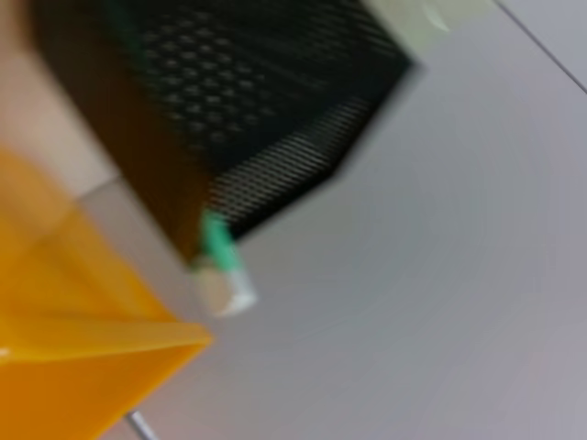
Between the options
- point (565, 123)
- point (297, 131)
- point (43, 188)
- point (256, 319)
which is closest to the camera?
point (297, 131)

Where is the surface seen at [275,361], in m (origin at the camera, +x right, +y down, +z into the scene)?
(-0.014, 0.084, 0.332)

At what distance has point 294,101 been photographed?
0.15 metres

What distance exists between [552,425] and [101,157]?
0.31 m

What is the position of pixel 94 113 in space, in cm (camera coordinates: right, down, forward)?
(-7.0, -3.7, 19.0)

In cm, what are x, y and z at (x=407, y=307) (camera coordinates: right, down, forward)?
(6.9, 5.5, 35.7)

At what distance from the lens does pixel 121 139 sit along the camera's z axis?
0.18 metres

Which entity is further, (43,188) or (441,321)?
(441,321)

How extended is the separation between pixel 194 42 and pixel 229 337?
0.711ft

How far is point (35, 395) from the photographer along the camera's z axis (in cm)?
28.0

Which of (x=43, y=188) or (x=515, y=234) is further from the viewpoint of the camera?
(x=515, y=234)

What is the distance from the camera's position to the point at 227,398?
0.32 m

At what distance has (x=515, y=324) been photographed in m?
0.36

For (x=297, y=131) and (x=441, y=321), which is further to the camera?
(x=441, y=321)

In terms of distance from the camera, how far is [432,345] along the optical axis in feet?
1.15

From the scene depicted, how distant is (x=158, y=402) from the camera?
1.030 feet

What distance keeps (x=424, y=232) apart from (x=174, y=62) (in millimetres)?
263

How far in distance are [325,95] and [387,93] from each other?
2.2cm

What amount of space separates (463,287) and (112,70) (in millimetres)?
279

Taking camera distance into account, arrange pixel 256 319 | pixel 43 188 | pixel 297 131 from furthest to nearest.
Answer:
pixel 256 319
pixel 43 188
pixel 297 131

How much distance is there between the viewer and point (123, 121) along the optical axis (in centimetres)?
17.1

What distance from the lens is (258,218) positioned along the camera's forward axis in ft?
0.69

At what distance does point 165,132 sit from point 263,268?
21.0 centimetres
